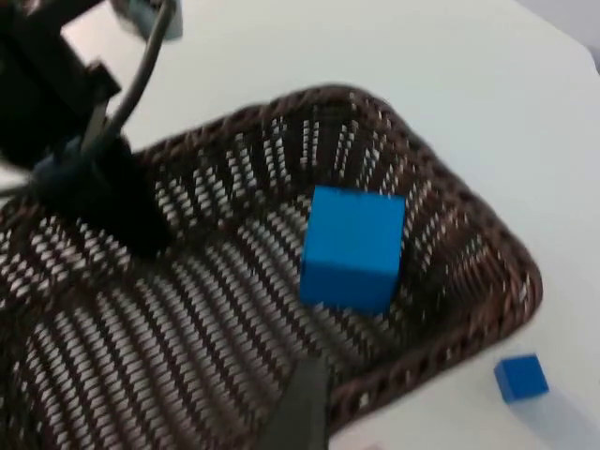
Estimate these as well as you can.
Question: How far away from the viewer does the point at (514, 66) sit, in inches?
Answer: 24.6 inches

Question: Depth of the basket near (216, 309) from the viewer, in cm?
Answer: 43.5 centimeters

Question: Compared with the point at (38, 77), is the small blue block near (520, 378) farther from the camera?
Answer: yep

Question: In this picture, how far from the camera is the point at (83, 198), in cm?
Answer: 29.9 centimeters

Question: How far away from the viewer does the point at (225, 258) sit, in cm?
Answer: 45.7 centimeters

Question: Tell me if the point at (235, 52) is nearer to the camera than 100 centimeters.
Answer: yep

